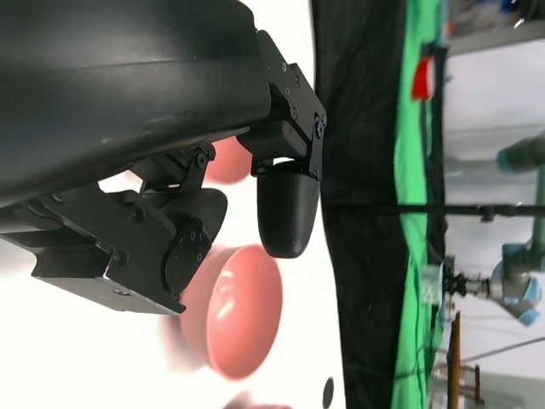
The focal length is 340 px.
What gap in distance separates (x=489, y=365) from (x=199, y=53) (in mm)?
2408

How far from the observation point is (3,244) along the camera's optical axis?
0.601 ft

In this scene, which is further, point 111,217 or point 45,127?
point 111,217

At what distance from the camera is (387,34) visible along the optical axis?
0.760 m

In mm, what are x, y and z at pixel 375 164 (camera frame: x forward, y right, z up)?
(856, 249, 101)

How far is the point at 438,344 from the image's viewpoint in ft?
4.414

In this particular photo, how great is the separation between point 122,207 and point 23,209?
0.021m

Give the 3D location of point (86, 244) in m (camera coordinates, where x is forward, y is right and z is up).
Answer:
(0.081, -0.046, -0.010)

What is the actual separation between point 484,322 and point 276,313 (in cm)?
203.7

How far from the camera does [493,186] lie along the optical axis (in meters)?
2.128

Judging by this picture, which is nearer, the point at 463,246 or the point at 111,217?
the point at 111,217

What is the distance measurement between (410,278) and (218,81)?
0.926 metres

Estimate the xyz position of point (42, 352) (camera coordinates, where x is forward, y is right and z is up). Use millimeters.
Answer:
(202, -142, -89)

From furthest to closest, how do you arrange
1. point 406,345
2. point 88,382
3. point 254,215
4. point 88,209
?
1. point 406,345
2. point 254,215
3. point 88,382
4. point 88,209

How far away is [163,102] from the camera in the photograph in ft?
0.207

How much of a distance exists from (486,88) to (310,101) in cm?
243.4

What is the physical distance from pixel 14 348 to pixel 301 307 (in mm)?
402

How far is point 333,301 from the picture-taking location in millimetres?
664

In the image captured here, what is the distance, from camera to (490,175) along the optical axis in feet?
6.951

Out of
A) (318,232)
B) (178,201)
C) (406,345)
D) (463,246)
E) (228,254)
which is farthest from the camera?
(463,246)

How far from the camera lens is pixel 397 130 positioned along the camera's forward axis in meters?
0.804

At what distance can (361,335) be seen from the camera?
3.091 ft

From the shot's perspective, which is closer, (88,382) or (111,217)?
(111,217)
